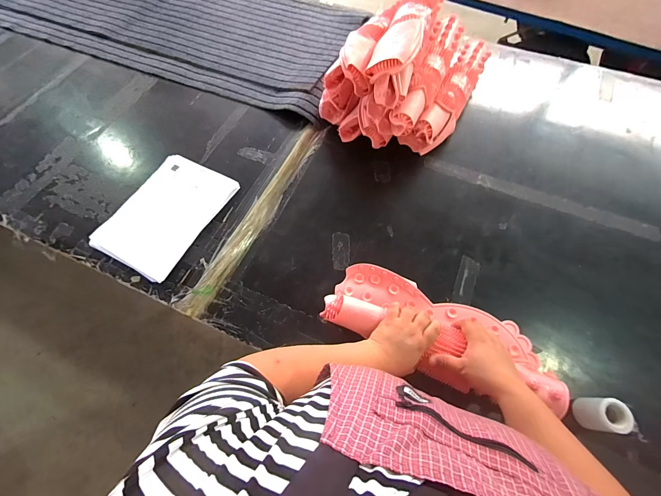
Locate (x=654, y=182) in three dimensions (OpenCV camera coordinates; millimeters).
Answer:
(886, -178, 824)

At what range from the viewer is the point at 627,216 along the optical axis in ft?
2.522

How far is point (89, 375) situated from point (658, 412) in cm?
195.6

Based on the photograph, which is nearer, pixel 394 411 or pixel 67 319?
pixel 394 411

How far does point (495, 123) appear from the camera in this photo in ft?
2.959

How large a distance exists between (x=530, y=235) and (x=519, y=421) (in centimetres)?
45.6

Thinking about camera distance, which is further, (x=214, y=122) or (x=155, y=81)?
(x=155, y=81)

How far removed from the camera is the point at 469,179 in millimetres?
815

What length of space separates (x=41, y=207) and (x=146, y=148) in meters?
0.292

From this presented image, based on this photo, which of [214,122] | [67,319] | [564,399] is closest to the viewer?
[564,399]

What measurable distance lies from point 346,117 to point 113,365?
1.538m

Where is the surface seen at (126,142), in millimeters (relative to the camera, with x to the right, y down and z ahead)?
(-578, -298, 855)

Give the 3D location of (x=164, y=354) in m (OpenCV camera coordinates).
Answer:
(-0.807, 0.519, 1.469)

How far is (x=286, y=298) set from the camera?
65.8 cm

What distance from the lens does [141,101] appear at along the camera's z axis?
95.0cm

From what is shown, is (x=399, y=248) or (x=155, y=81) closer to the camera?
(x=399, y=248)

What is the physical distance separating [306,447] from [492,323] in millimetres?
502

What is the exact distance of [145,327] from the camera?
149.2 centimetres

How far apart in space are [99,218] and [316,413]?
2.494ft

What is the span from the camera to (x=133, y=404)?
138.7 centimetres

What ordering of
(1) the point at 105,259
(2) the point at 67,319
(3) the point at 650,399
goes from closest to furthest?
(3) the point at 650,399
(1) the point at 105,259
(2) the point at 67,319

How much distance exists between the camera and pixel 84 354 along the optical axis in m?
1.452

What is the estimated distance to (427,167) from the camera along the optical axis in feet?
2.704
